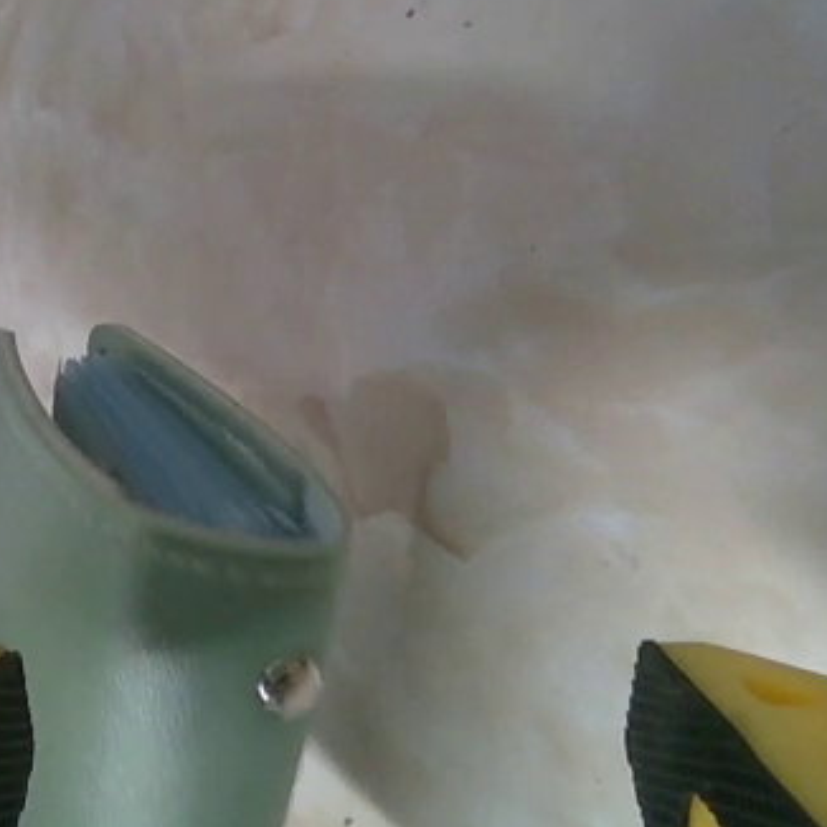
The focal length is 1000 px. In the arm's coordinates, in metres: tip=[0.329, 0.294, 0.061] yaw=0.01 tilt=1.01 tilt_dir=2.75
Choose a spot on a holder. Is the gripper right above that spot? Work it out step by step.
Holder: at (161, 714)
Going straight down, the gripper lands at: (660, 579)
Error right in the picture ≈ -0.019 m
Error up in the picture ≈ -0.008 m
Picture right, in the arm's axes = (cos(yaw), sin(yaw)) = (cos(0.01), sin(0.01)) = (1.000, 0.010)
Picture up, in the arm's axes = (-sin(yaw), cos(yaw)) = (-0.010, 1.000)
Move = error right * picture right + error up * picture up = -0.019 * (1.000, 0.010) + (-0.008) * (-0.010, 1.000) = (-0.019, -0.008) m
New position = tip + move = (0.329, 0.294) + (-0.019, -0.008) = (0.310, 0.286) m
Distance to move = sqrt((-0.019)^2 + (-0.008)^2) = 0.021 m
Lined up (within 0.02 m)? 0.021 >= 0.02, so no
